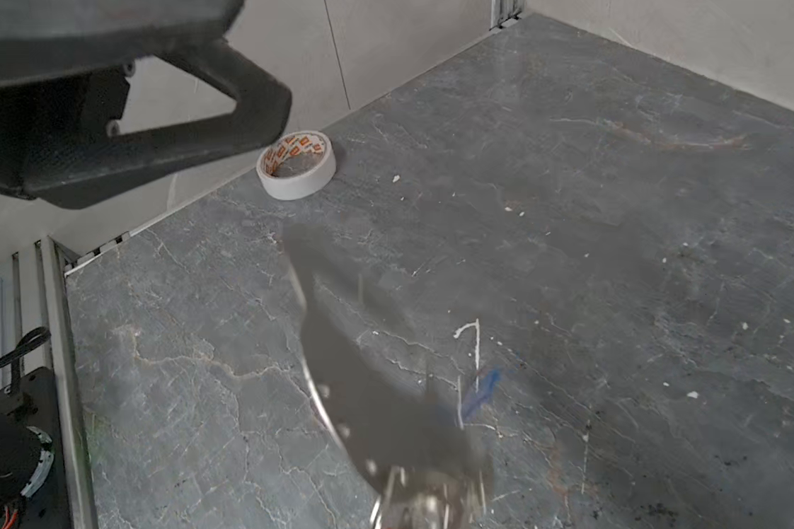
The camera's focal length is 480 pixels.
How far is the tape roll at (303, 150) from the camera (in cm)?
56.6
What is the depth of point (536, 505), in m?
0.305
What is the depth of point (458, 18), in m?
0.715
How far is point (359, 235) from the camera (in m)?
0.485
